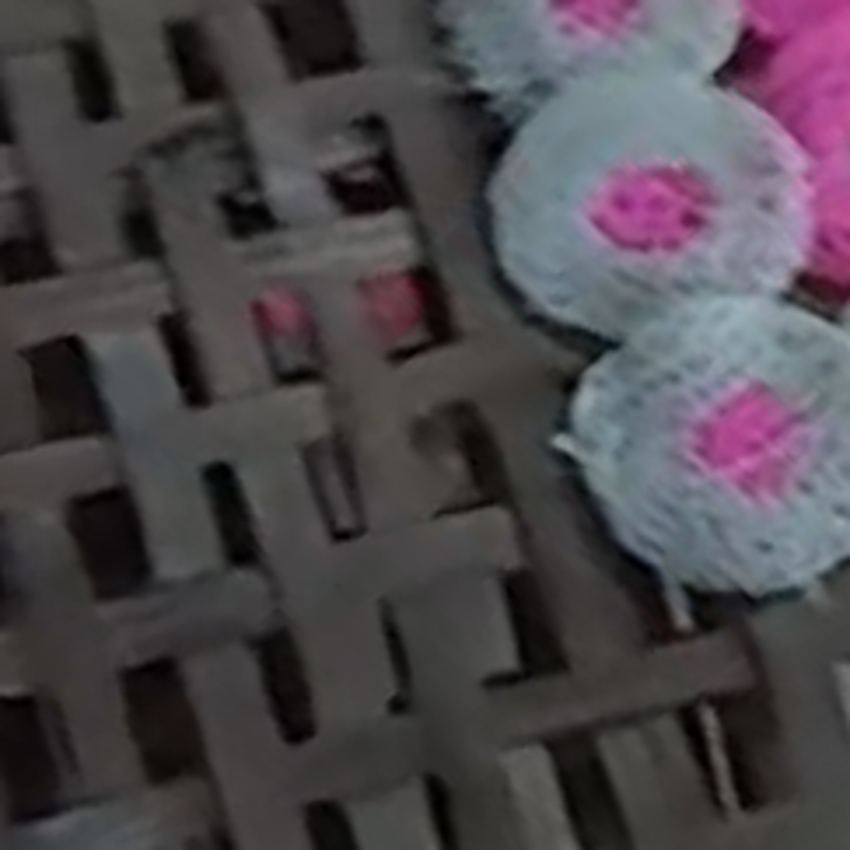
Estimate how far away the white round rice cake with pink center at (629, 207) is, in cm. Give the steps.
Opposite edges: (489, 210), (812, 210)
Physical size ≈ 8.4 cm
Size in the image = 812 − 489 = 323 px
Focal length ≈ 2420 px
Depth = focal length × physical size ÷ size in the image = 2420 × 8.4 ÷ 323 = 62.9 cm
